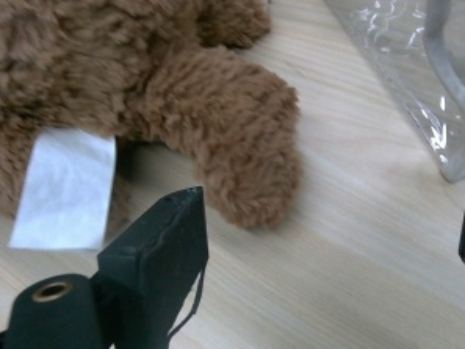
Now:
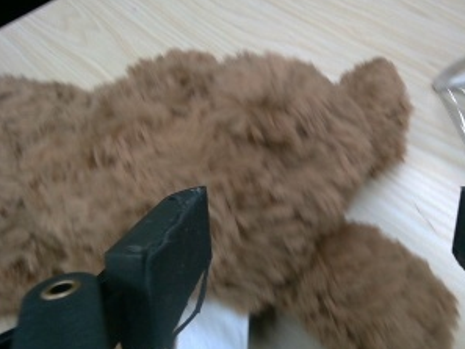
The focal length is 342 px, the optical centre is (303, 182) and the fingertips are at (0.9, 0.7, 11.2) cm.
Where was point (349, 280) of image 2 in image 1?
[188, 74]
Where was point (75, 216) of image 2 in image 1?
out of view
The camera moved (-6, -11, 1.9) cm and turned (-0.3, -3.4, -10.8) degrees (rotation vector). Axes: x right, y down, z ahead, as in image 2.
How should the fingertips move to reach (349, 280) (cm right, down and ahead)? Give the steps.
In image 1: (188, 74)
Lens distortion: small
Corrected for the turn = (188, 74) rotated by (0.3, 3.4, 10.8) degrees = (232, 56)
Parallax in y = 56 - 280 = -224 px
Pixels from centre = 56 - 182 = -126 px
Depth = (focal length * move down - pixels from centre * move ahead) / parallax = (342 * (-11) - (-126) * 1.9) / (-224) = (-3762 - (-239.4)) / (-224) = -3522.6 / (-224) = 15.7 cm
Right of the camera = (x - centre x) * depth / focal length = (349 - 303) * 15.7 / 342 = 2.1 cm
Down from the camera = (y - centre y) * depth / focal length = (280 - 182) * 15.7 / 342 = 4.5 cm
From the fingertips = (right, down, depth) - fingertips = (2.1, 4.5, 15.7) - (0.9, 0.7, 11.2) = (1.2, 3.8, 4.5) cm
Is that point where the fingertips would close? no
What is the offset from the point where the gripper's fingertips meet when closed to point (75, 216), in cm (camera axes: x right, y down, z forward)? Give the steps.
In image 1: out of view, so can't triangulate
Estimated depth ≈ 16.9 cm
Right of the camera = (x - centre x) * depth / focal length = (75 - 303) * 16.9 / 342 = -11.3 cm
Down from the camera = (y - centre y) * depth / focal length = (216 - 182) * 16.9 / 342 = 1.7 cm
From the fingertips = (right, down, depth) - fingertips = (-11.3, 1.7, 16.9) - (0.9, 0.7, 11.2) = (-12.2, 1.0, 5.7) cm
Is that point where the fingertips would close? no
